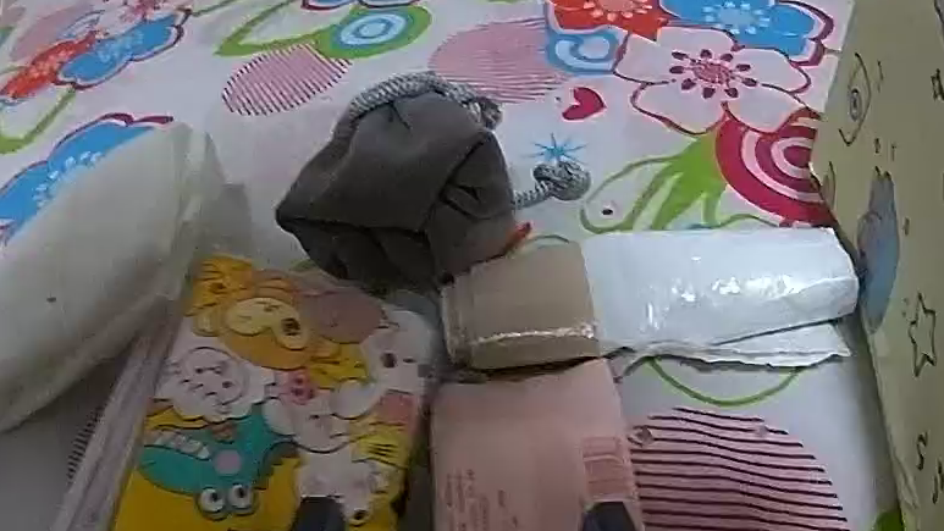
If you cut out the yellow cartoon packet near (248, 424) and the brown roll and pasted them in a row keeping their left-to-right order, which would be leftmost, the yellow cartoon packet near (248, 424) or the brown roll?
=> The yellow cartoon packet.
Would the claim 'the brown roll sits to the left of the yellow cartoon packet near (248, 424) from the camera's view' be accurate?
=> No.
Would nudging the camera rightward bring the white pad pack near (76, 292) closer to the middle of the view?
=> No.
